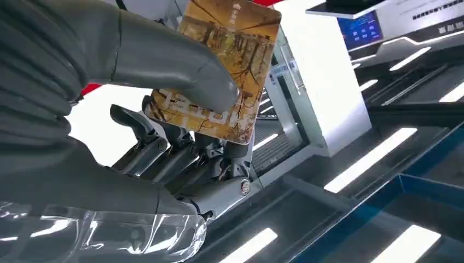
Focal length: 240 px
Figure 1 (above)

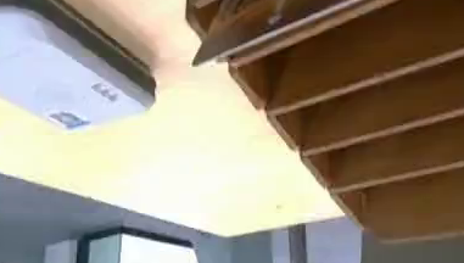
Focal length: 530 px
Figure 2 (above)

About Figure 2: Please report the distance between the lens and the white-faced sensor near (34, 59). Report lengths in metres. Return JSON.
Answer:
{"answer_m": 0.3}
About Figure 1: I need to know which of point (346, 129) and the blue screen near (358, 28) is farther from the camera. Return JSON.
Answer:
{"answer": "blue screen near (358, 28)"}
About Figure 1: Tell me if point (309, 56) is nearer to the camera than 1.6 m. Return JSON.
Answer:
{"answer": false}
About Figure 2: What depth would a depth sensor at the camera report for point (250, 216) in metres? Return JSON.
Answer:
{"answer_m": 0.7}
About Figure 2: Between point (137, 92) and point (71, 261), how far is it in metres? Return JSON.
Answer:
{"answer_m": 4.0}
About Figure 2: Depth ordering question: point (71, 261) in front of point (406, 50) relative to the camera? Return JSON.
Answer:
{"answer": false}
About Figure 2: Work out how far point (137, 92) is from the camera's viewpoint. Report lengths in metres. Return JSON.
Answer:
{"answer_m": 0.3}
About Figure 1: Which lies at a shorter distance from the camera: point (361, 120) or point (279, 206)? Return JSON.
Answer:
{"answer": "point (279, 206)"}
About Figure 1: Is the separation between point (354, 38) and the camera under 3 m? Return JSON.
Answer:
{"answer": false}
